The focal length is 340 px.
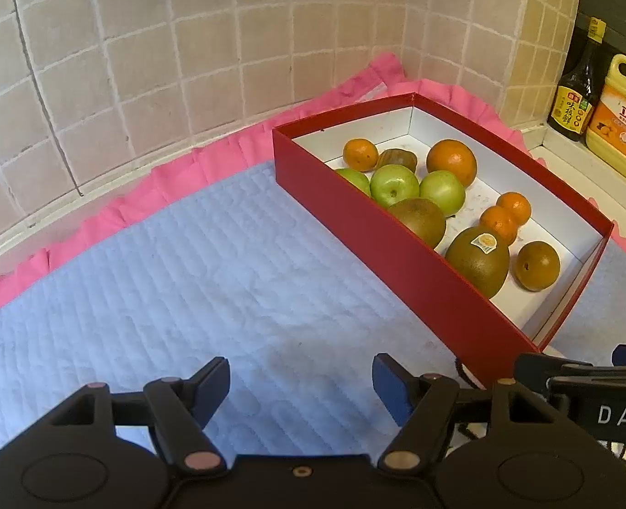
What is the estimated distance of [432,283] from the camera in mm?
221

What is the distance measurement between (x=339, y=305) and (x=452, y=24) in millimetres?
443

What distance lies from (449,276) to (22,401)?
0.34 m

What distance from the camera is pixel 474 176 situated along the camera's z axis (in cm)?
33.2

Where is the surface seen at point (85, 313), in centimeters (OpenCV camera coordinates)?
(-19.6, 4.8, 24.2)

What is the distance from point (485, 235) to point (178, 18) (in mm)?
359

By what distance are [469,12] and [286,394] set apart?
0.52 m

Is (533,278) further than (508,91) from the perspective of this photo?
No

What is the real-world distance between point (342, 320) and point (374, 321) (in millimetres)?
24

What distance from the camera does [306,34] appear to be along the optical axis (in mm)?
375

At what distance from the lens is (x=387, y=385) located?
4.64 inches

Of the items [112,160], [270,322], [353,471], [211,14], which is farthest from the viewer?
[112,160]

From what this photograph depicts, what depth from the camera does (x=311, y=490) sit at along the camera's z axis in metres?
0.05

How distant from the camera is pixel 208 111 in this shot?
0.37 meters

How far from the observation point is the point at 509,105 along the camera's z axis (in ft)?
1.34

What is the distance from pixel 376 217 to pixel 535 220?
23.2 cm

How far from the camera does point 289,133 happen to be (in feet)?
1.09

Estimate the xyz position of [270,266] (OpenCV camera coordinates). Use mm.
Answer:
(-35, 10, 282)

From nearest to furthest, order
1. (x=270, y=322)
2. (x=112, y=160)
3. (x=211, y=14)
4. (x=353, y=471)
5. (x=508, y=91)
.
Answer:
(x=353, y=471)
(x=270, y=322)
(x=211, y=14)
(x=112, y=160)
(x=508, y=91)

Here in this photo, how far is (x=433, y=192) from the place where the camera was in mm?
307

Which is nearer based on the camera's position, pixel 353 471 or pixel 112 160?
pixel 353 471

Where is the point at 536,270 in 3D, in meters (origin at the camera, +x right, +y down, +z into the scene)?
(0.195, 0.010, 0.250)

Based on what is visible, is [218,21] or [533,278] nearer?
[533,278]
